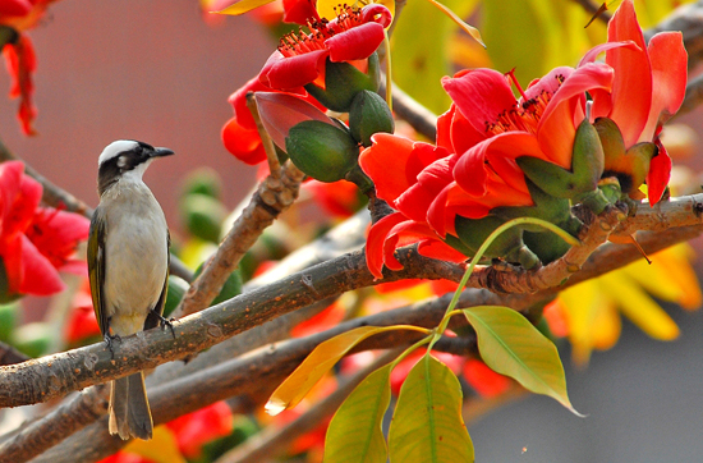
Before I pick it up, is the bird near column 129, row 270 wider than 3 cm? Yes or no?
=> Yes
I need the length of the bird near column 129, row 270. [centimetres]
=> Roughly 17.0 cm
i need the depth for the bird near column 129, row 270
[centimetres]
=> Roughly 69.4 cm
